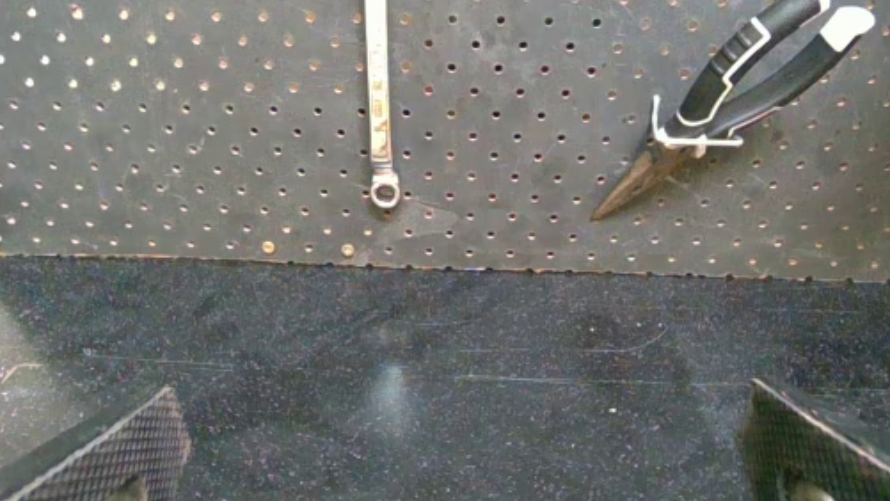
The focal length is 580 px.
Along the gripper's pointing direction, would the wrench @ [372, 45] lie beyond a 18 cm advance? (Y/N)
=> Y
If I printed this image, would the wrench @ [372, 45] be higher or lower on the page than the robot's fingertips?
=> In the image, the wrench @ [372, 45] appears higher than the robot's fingertips.
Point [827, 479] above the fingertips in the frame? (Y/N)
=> N.
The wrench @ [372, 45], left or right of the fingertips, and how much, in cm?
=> Roughly 5.7 cm left for the wrench @ [372, 45].
